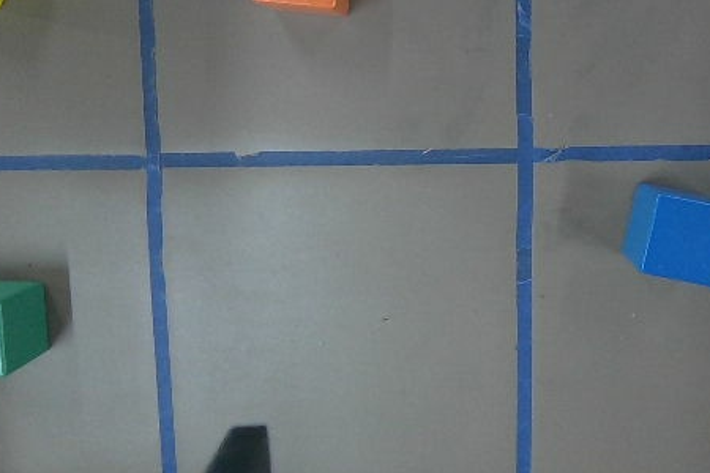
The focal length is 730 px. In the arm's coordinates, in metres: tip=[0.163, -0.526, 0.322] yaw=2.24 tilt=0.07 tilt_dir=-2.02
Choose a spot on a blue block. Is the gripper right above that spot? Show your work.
Blue block: pixel (680, 232)
Where the gripper would land: (469, 237)
Offset right in the image ~ 0.123 m
Offset up in the image ~ 0.009 m
Image right, in the arm's axes = (cos(yaw), sin(yaw)) = (cos(2.24), sin(2.24)) = (-0.620, 0.784)
Image up, in the arm's axes = (-sin(yaw), cos(yaw)) = (-0.784, -0.620)
Move = offset right * image right + offset up * image up = 0.123 * (-0.620, 0.784) + 0.009 * (-0.784, -0.620) = (-0.083, 0.091) m
Goal = tip + move = (0.163, -0.526) + (-0.083, 0.091) = (0.080, -0.435) m
Distance to move = sqrt((-0.083)**2 + 0.091**2) = 0.123 m
Lined up (within 0.02 m)? 0.123 >= 0.02, so no
